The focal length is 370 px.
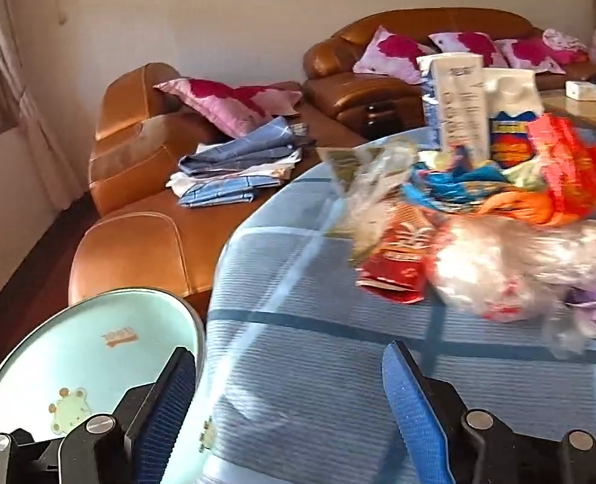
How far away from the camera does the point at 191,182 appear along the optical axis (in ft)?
3.279

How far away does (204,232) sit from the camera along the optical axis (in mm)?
909

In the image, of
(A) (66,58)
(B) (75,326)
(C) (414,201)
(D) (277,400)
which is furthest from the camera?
(A) (66,58)

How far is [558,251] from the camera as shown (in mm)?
166

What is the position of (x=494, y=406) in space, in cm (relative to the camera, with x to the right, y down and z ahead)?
(9.6, 7.8, 15.0)

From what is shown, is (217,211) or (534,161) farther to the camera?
(217,211)

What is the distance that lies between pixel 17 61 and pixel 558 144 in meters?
2.828

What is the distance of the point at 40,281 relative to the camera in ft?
5.740

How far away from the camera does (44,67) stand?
204.0 cm

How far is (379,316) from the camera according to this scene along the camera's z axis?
0.219 meters

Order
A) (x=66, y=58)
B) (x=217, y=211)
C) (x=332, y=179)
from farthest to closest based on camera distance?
(x=66, y=58) → (x=217, y=211) → (x=332, y=179)

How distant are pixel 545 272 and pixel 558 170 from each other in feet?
0.197

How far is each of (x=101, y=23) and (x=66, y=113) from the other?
2.331ft

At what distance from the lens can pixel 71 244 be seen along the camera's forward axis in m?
2.056

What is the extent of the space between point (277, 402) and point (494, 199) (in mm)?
151

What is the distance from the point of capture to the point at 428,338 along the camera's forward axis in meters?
0.200

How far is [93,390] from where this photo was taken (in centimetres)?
33.4

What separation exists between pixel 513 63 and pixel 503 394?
2.601 m

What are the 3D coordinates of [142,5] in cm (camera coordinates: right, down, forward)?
(-105.3, -165.6, 205.2)

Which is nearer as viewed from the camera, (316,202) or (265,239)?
(265,239)

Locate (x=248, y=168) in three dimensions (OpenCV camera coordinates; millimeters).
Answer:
(-130, -195, 979)

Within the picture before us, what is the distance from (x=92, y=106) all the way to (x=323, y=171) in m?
2.556

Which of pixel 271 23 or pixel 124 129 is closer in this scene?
pixel 124 129
